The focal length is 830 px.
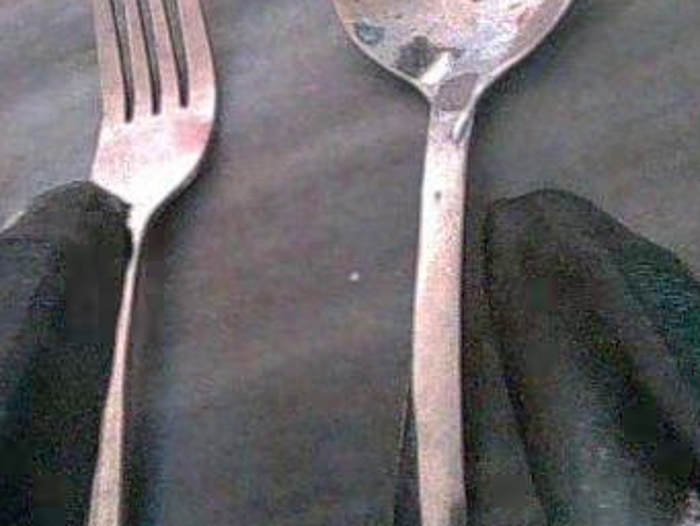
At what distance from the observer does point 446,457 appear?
8.7cm

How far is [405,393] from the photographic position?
93 millimetres

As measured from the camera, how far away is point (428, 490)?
0.287ft

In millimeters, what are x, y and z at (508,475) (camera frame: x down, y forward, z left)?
(20, 84, -15)

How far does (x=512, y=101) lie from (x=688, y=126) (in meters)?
0.020

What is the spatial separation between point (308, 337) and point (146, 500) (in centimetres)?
2.7

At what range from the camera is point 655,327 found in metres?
0.077

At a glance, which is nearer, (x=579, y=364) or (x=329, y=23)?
(x=579, y=364)

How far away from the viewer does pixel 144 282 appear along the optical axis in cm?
11.2

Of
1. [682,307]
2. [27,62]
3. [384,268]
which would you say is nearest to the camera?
[682,307]

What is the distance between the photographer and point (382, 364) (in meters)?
0.096

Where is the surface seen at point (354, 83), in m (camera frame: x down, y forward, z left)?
(-0.025, 0.114, -0.001)

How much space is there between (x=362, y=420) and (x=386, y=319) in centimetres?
1.2

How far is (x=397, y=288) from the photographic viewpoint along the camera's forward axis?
9.9 cm

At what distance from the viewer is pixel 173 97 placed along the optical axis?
0.403 feet

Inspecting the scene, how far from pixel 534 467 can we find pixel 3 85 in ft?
0.355

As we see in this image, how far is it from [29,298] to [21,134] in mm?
67

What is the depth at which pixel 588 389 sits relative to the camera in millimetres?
82

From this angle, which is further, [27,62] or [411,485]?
[27,62]

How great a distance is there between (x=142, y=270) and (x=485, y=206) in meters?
0.047

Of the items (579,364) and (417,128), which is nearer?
(579,364)

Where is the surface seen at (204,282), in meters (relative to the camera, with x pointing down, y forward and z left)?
(0.002, 0.109, 0.019)

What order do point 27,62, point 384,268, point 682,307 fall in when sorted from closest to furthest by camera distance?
1. point 682,307
2. point 384,268
3. point 27,62
